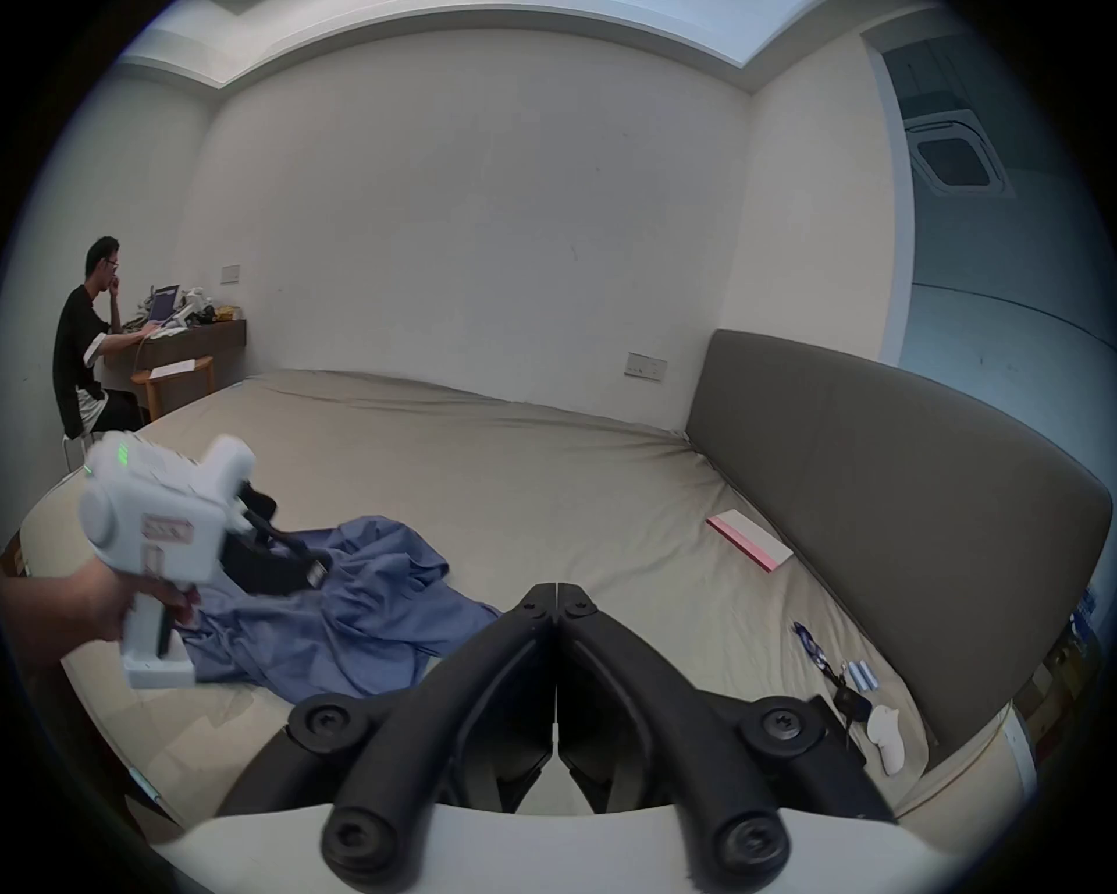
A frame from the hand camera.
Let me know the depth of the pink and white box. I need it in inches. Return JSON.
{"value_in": 26.5}
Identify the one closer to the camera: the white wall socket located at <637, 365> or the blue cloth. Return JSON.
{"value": "blue cloth"}
